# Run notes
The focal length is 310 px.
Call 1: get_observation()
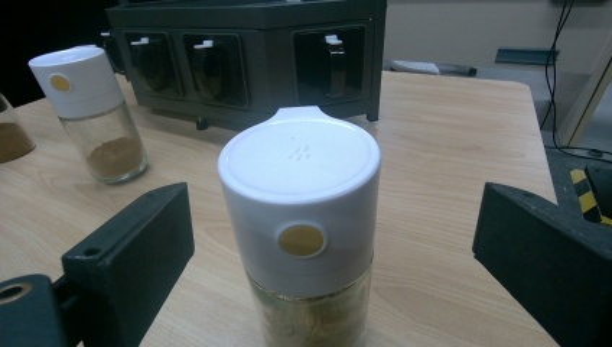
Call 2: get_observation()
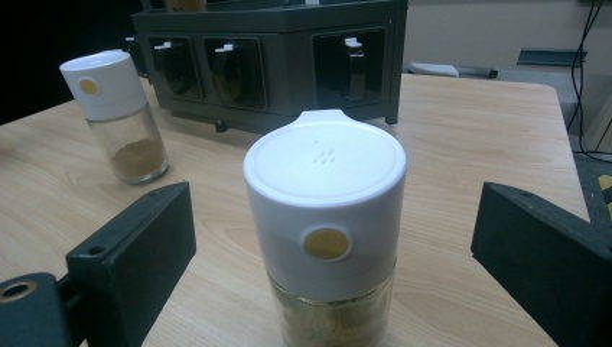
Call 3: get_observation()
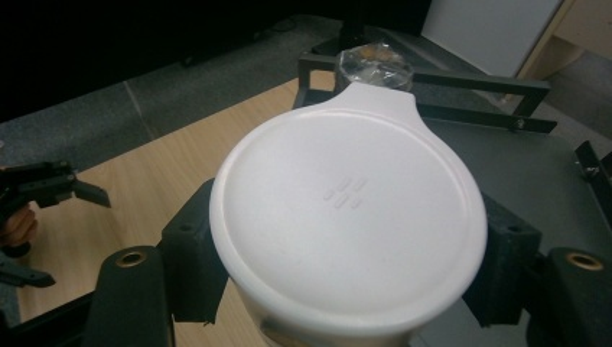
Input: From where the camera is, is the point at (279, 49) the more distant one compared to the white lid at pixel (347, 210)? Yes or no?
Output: Yes
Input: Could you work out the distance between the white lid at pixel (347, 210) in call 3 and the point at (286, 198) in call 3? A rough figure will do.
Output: About 15 millimeters apart.
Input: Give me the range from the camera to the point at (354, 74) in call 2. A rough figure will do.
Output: That's 332 millimeters.
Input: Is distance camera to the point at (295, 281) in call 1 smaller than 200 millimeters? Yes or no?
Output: Yes
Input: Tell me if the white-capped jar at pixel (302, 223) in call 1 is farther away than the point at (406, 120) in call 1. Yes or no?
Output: No
